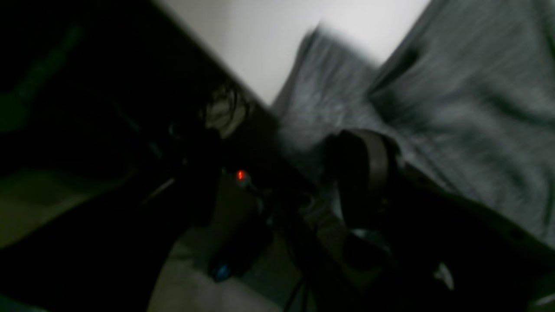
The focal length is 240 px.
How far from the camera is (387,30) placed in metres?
0.130

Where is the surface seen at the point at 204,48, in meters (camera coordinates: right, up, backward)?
(-0.036, 0.051, -0.109)

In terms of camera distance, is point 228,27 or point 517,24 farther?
point 517,24

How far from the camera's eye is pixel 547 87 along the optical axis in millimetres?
168

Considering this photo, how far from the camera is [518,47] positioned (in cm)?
15.8

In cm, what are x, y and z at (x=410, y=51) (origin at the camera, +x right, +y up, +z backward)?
(7.5, 6.2, -13.6)

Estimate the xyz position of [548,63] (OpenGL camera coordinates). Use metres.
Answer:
(0.192, 0.068, -0.165)

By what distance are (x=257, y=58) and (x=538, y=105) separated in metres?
0.205

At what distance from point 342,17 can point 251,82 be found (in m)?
0.060

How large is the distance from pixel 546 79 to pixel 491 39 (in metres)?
0.061

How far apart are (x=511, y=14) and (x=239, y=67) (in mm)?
183

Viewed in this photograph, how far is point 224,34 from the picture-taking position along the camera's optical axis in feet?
0.361

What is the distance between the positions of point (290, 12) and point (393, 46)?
2.43 inches

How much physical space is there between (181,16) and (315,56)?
6.5cm

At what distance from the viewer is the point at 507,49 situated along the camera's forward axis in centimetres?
15.6

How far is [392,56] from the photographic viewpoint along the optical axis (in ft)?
0.437

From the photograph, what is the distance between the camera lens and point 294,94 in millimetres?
119

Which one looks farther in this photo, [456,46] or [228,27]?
[456,46]

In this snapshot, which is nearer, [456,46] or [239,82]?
[239,82]

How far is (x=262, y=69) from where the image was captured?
0.383 ft

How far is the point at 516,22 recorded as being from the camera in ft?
0.505
